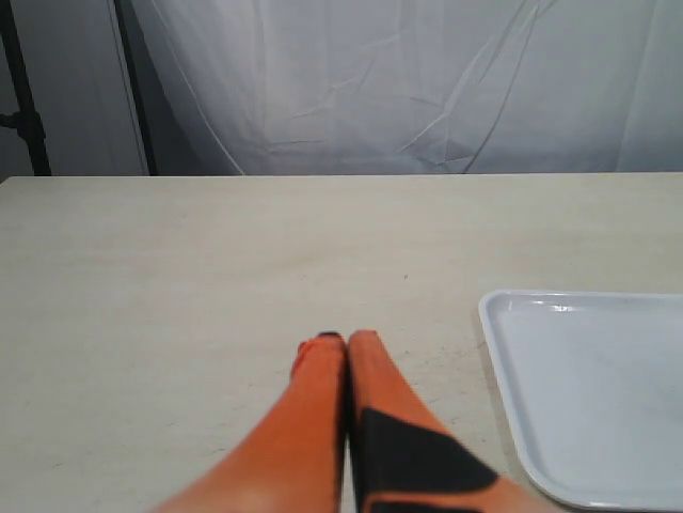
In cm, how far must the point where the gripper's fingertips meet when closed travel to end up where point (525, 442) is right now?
26.1

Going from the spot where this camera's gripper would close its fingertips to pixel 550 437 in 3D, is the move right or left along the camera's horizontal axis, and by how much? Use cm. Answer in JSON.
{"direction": "right", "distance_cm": 13.1}

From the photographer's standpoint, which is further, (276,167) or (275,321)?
(276,167)

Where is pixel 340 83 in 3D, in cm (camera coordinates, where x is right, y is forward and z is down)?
(0.1, 70.3, -19.8)

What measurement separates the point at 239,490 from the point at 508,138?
746 millimetres

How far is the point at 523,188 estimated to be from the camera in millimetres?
664

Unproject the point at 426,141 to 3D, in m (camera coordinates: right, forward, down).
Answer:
(0.122, 0.749, -0.129)

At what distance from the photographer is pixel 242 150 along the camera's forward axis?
76.7 centimetres

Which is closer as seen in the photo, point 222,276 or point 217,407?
point 217,407

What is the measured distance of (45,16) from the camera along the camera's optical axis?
2.898 feet

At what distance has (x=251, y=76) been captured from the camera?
70.0cm

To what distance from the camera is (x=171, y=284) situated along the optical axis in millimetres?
490

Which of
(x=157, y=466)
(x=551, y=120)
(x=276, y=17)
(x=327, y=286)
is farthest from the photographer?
(x=551, y=120)

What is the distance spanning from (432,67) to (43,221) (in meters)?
0.511

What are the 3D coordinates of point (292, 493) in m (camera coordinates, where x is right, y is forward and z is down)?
(-0.006, 0.061, 0.030)

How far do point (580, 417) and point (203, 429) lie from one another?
24.8 cm

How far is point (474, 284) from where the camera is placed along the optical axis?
0.483 metres

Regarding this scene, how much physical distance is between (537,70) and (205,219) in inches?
18.45

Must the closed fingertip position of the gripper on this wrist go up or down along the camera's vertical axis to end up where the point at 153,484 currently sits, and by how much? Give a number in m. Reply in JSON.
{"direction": "down", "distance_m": 0.116}

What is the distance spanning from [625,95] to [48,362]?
735mm

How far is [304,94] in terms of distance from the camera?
71.0 centimetres

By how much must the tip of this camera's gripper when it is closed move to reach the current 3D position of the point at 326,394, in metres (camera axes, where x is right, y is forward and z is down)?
(-0.004, -0.032, -0.005)

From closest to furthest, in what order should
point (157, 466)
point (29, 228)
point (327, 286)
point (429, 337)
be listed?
1. point (157, 466)
2. point (429, 337)
3. point (327, 286)
4. point (29, 228)

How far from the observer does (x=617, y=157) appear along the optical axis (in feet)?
2.486

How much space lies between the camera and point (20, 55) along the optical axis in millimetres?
677

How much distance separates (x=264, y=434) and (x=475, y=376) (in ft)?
1.092

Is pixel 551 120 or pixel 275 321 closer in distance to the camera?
pixel 275 321
